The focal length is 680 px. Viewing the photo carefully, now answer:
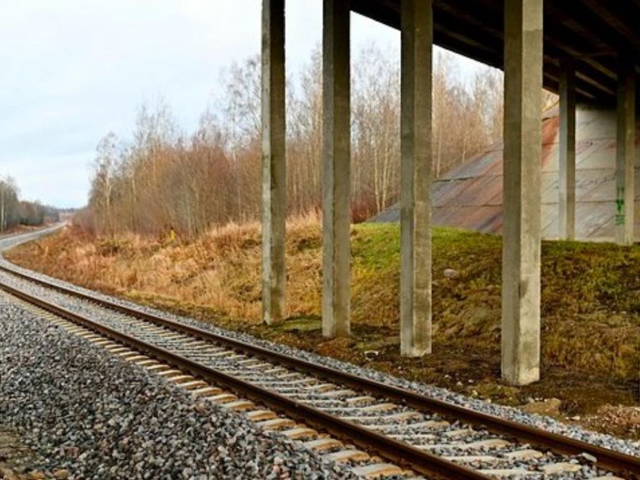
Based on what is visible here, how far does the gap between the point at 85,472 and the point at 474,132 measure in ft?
135

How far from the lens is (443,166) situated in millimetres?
40927

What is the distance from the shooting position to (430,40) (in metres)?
10.2

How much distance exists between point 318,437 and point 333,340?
18.1 feet

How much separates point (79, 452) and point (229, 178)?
24.7 metres

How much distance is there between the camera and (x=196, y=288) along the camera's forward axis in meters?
19.8

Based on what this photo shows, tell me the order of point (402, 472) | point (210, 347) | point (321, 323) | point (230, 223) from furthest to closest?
point (230, 223)
point (321, 323)
point (210, 347)
point (402, 472)

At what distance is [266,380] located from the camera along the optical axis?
27.2ft

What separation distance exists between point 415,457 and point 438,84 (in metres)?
41.3

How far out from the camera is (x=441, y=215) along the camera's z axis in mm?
24425

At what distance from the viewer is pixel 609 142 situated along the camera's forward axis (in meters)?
23.1

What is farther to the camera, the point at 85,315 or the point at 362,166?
the point at 362,166

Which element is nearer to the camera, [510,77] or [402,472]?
[402,472]

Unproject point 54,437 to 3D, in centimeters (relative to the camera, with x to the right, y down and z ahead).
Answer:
(-264, 196, 665)

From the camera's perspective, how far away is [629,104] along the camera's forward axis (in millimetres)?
18048

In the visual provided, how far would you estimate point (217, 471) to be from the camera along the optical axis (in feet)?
17.2

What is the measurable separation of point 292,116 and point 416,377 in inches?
1115

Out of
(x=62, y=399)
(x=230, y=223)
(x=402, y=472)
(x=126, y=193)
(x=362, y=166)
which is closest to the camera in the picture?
(x=402, y=472)

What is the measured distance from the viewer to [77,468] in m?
5.82

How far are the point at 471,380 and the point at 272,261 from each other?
554 centimetres

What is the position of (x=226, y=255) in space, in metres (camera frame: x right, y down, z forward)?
(-3.05, 0.52, 22.10)

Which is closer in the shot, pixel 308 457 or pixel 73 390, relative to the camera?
pixel 308 457

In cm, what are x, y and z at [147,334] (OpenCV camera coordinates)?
(-301, 165, 1177)
